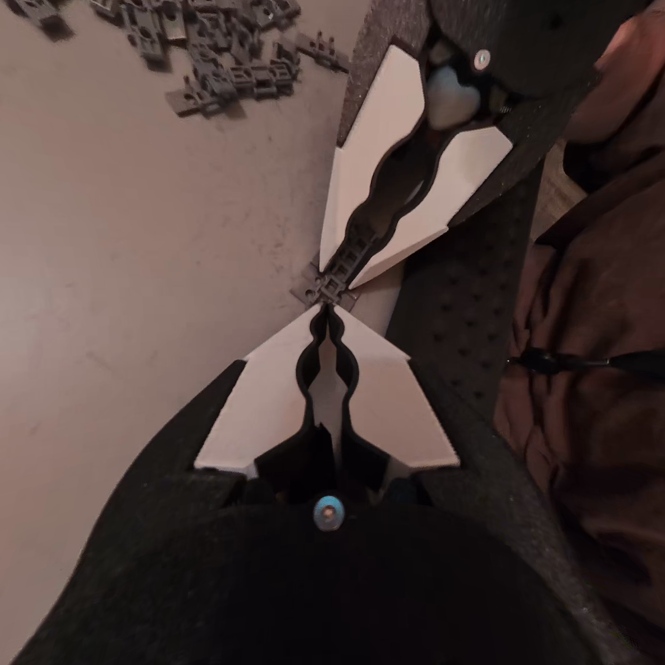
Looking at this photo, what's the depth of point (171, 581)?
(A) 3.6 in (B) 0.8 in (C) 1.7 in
C

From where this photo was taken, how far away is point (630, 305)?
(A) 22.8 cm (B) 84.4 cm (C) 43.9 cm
A

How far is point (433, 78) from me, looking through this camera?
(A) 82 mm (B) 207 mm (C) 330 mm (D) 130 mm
D

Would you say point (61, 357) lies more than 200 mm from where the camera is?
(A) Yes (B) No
B

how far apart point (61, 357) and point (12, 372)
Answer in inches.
0.6 in

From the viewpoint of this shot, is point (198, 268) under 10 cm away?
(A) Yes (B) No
B

